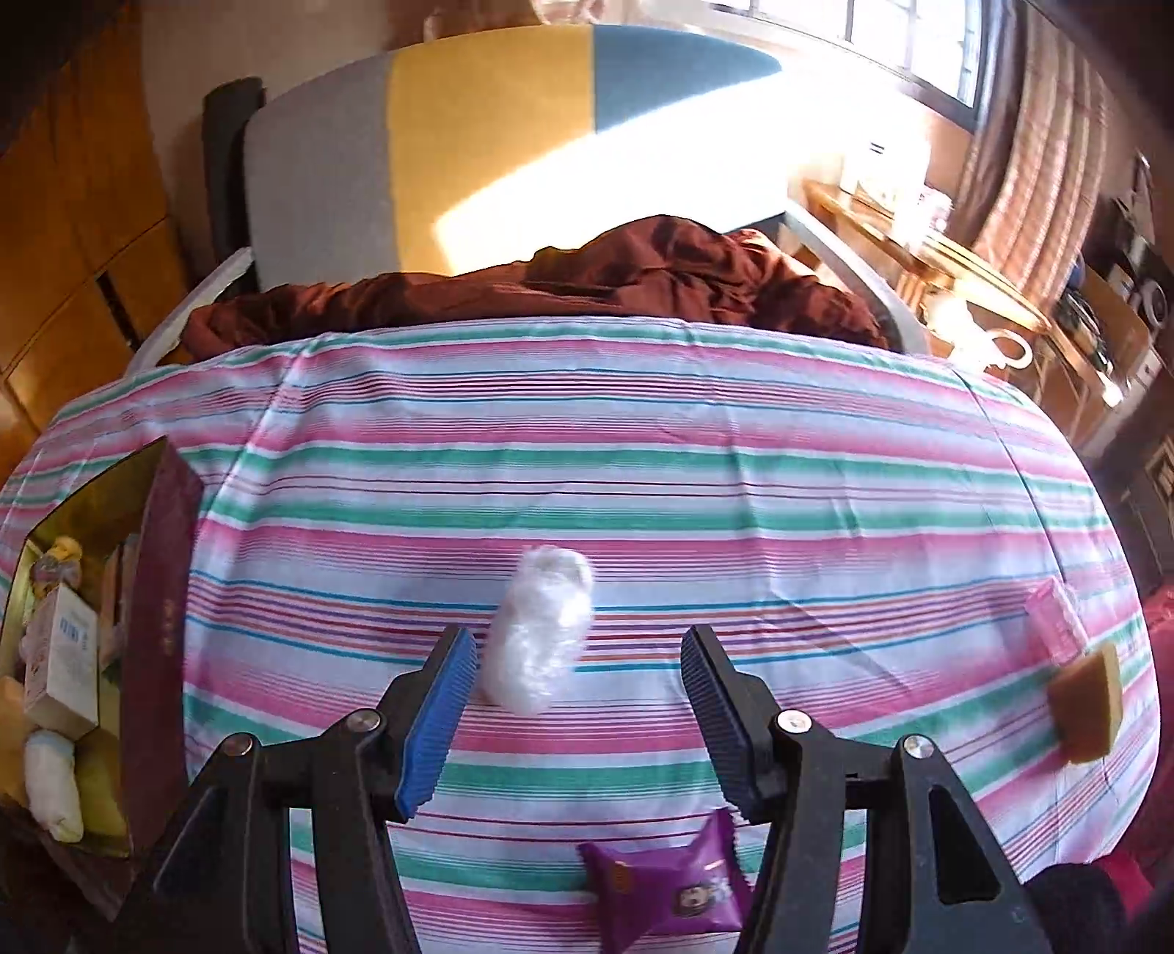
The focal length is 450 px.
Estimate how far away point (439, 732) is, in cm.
8.5
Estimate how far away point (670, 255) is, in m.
0.46
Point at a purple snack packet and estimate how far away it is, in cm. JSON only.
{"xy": [672, 892], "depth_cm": 11.6}
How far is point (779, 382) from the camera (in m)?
0.33
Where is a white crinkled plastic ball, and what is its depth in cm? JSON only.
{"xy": [540, 635], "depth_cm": 17.7}
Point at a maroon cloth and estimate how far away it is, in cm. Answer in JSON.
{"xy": [588, 283], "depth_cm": 45.5}
